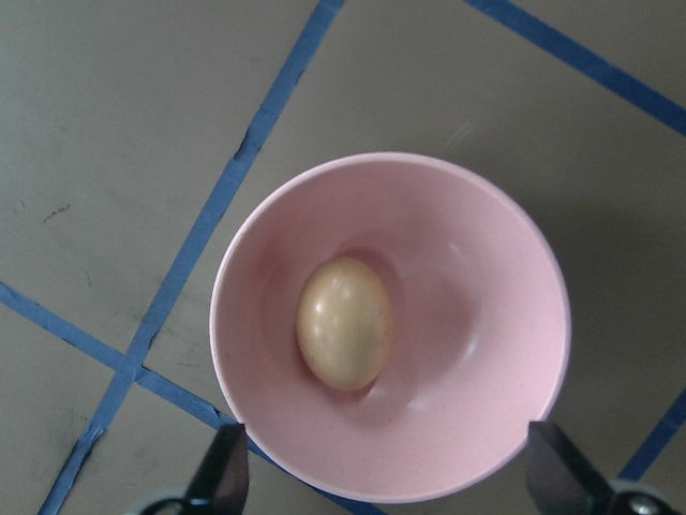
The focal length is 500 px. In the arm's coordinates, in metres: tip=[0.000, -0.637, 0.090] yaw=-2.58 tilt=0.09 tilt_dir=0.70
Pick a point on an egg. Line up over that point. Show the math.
Egg: at (344, 324)
Spot straight below the gripper: (385, 360)
Offset right in the picture: about -0.016 m
Offset up in the picture: about 0.025 m
Picture right, in the arm's axes = (cos(yaw), sin(yaw)) = (cos(-2.58), sin(-2.58)) = (-0.846, -0.533)
Picture up, in the arm's axes = (-sin(yaw), cos(yaw)) = (0.533, -0.846)
Move = offset right * picture right + offset up * picture up = -0.016 * (-0.846, -0.533) + 0.025 * (0.533, -0.846) = (0.027, -0.013) m
Target = tip + move = (0.000, -0.637) + (0.027, -0.013) = (0.027, -0.650) m
Distance to move = sqrt(0.027^2 + (-0.013)^2) = 0.030 m
Lined up before the move (within 0.02 m)? 0.030 >= 0.02, so no
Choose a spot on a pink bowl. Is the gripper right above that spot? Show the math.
Pink bowl: at (467, 268)
Spot straight below the gripper: (385, 360)
Offset right in the picture: about 0.037 m
Offset up in the picture: about 0.045 m
Picture right, in the arm's axes = (cos(yaw), sin(yaw)) = (cos(-2.58), sin(-2.58)) = (-0.846, -0.533)
Picture up, in the arm's axes = (-sin(yaw), cos(yaw)) = (0.533, -0.846)
Move = offset right * picture right + offset up * picture up = 0.037 * (-0.846, -0.533) + 0.045 * (0.533, -0.846) = (-0.007, -0.058) m
Target = tip + move = (0.000, -0.637) + (-0.007, -0.058) = (-0.007, -0.695) m
Distance to move = sqrt((-0.007)^2 + (-0.058)^2) = 0.058 m
Lined up (within 0.02 m)? 0.058 >= 0.02, so no
